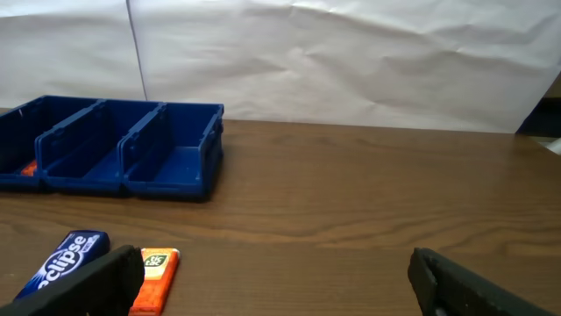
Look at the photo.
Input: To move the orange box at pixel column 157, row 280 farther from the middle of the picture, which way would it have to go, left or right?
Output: left
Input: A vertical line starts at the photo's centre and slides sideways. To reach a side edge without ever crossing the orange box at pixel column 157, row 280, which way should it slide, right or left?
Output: right
